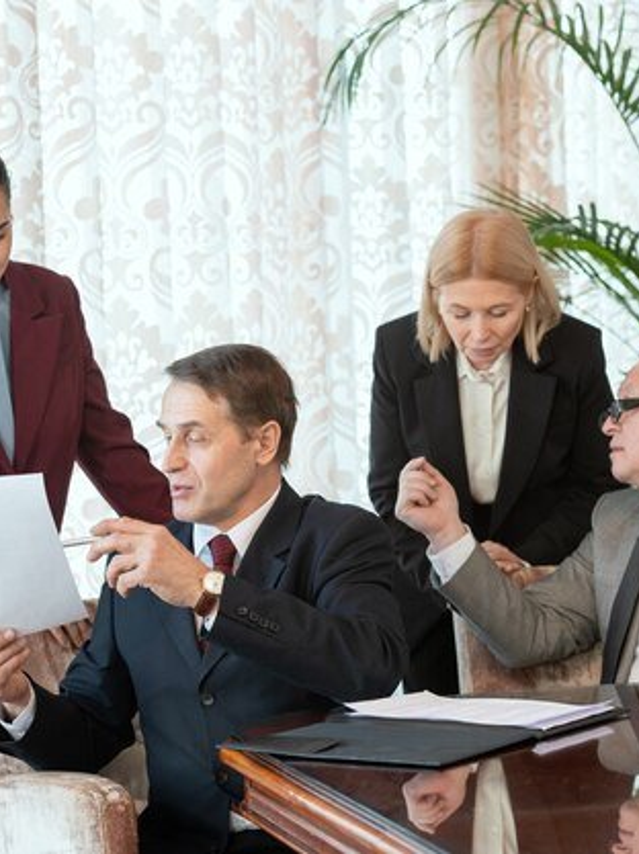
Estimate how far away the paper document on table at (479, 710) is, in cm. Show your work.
Opposite edges: (346, 704), (592, 717)
Physical size ≈ 34.4 cm
Size in pixels = √((592 − 346)² + (717 − 704)²) = 246 px
Focal length ≈ 1820 px
Depth = focal length × physical size ÷ size in pixels = 1820 × 34.4 ÷ 246 = 254.5 cm
